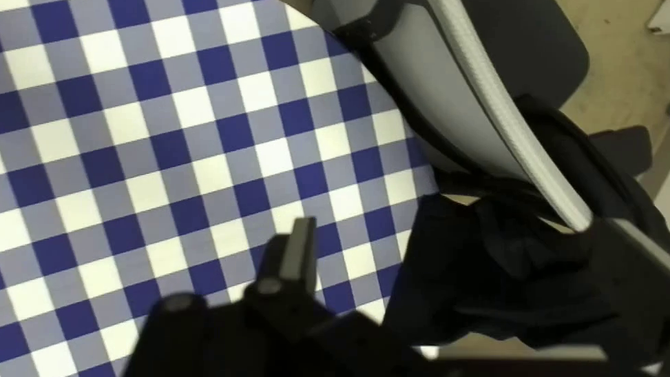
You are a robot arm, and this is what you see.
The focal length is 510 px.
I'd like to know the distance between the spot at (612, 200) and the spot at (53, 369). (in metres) 0.670
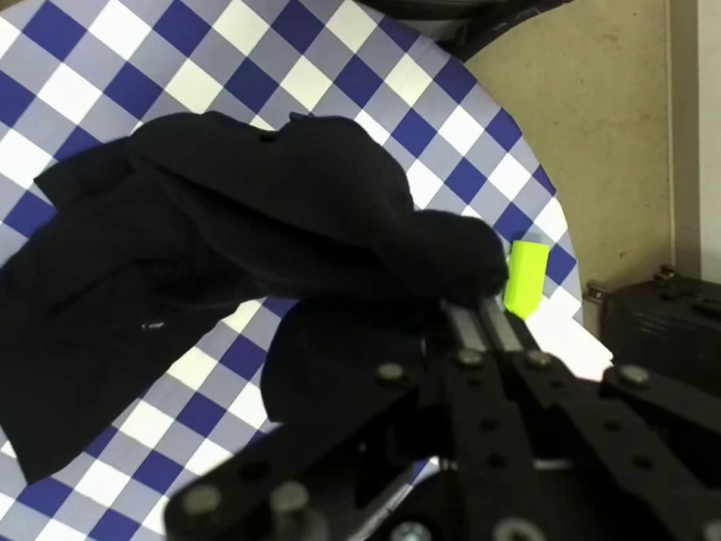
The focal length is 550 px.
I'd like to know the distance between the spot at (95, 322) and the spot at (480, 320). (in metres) 0.537
